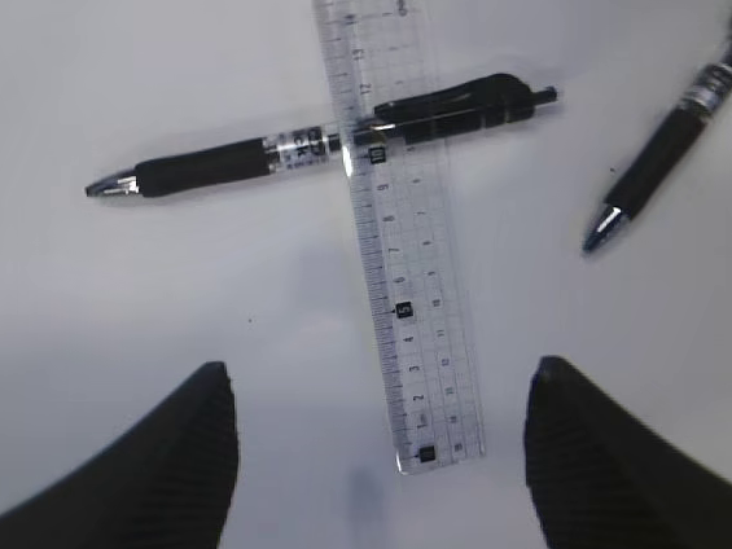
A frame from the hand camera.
What's the depth of pixel [358, 271] in this frame?
A: 140 mm
B: 94 mm
C: 206 mm
C
For this image, determine the depth of pixel [364, 405].
A: 419 mm
B: 211 mm
B
How far is pixel [639, 337] from where the picture was taken?
A: 729 mm
B: 324 mm
C: 216 mm
D: 486 mm
C
Where along the depth axis is pixel [74, 215], counting from the camera?
A: 353 mm
B: 199 mm
C: 112 mm
B
Checking: how far is pixel [518, 162] from my camera right now?
A: 68 mm
B: 207 mm
C: 119 mm
B
Using depth, how far is pixel [358, 271] from pixel [639, 337]?
A: 63 mm
B: 98 mm
B
